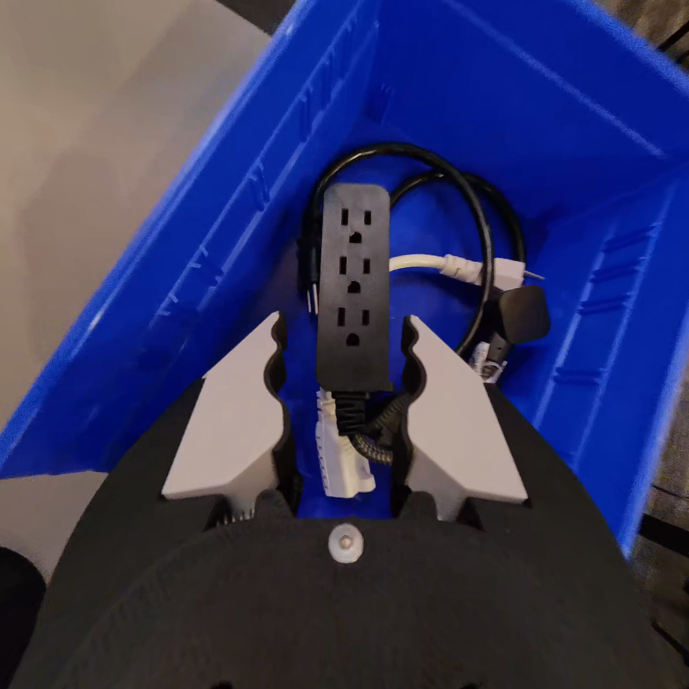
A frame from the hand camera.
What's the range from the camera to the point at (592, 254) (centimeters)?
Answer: Approx. 19.3 cm.
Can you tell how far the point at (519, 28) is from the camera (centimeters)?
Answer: Approx. 14.9 cm.
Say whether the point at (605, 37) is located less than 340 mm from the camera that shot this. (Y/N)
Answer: Y.
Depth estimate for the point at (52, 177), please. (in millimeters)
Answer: Approx. 184 mm.
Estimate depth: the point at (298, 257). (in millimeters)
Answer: Approx. 202 mm.
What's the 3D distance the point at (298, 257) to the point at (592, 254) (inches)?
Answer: Approx. 7.8 in.
